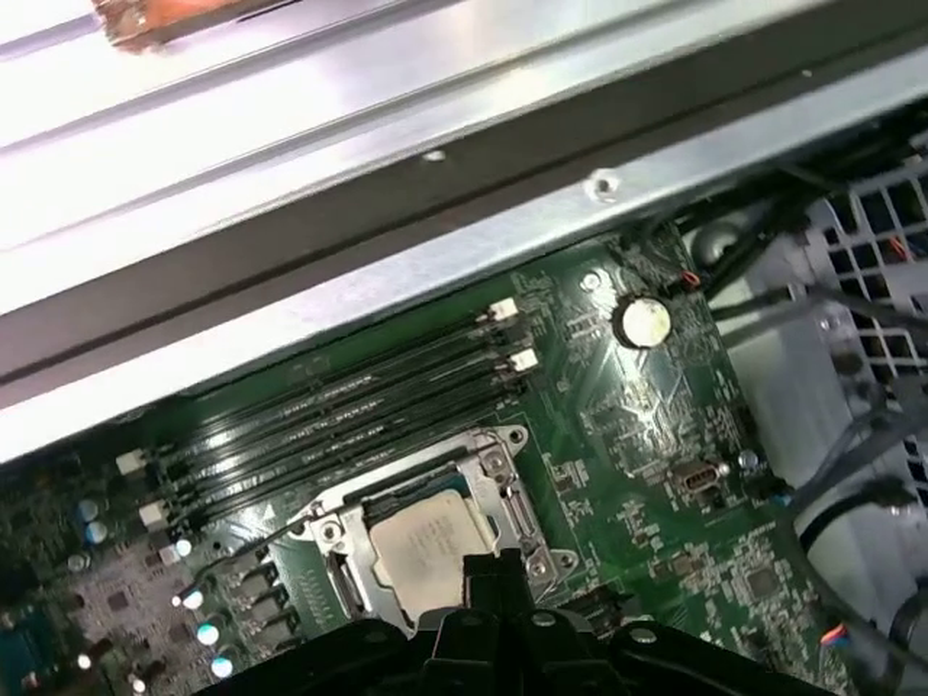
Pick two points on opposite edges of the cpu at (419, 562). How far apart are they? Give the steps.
True size ≈ 4.3 cm
Edges: (383, 583), (479, 529)
Size in pixels = √((479 - 383)² + (583 - 529)²) = 110 px
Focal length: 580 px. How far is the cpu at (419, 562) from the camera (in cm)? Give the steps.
Depth = focal length · true size / size in pixels = 580 · 4.3 / 110 = 22.7 cm
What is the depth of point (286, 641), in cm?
22.5
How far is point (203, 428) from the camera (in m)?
0.222
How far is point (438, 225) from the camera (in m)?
0.081
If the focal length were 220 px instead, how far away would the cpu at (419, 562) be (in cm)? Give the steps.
Depth = focal length · true size / size in pixels = 220 · 4.3 / 110 = 8.6 cm
